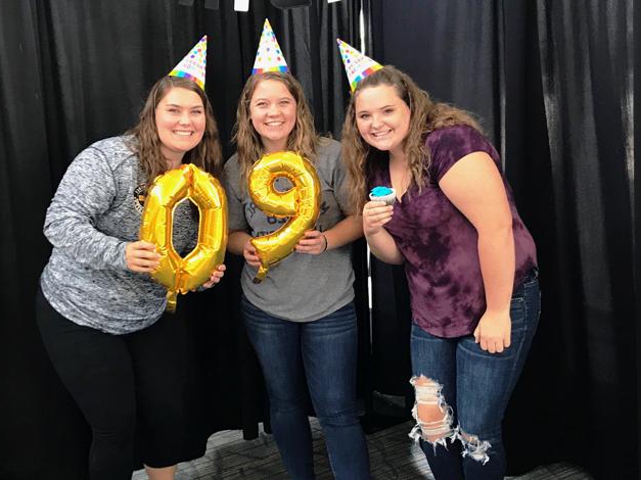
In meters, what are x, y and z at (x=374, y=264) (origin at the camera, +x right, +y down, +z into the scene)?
(0.25, 0.11, 2.83)

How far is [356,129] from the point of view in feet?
5.79

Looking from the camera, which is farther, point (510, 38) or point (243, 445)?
point (243, 445)

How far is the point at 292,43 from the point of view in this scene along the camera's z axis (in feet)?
8.44

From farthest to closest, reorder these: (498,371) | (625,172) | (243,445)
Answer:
1. (243,445)
2. (625,172)
3. (498,371)

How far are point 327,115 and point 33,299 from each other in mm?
1437

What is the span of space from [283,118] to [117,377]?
2.97ft

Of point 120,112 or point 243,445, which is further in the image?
point 243,445

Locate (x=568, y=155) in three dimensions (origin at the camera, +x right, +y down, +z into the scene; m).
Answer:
(0.86, -0.29, 2.15)

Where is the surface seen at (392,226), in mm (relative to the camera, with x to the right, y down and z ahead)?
(200, -39, 1728)

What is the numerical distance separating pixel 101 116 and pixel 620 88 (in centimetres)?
175

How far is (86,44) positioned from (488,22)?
1.48 metres

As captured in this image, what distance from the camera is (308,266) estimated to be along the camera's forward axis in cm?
191

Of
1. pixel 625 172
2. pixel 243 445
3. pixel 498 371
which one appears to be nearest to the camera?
pixel 498 371

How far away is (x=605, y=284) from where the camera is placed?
6.92 feet

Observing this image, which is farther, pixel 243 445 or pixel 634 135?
pixel 243 445

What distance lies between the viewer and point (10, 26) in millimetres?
1962

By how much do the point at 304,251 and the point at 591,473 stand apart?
4.76 feet

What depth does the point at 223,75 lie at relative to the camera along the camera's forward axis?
2.46 meters

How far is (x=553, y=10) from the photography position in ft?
6.93

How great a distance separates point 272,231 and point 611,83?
116 centimetres

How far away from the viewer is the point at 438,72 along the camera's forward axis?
2.55 m

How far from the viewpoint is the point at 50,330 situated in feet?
5.60
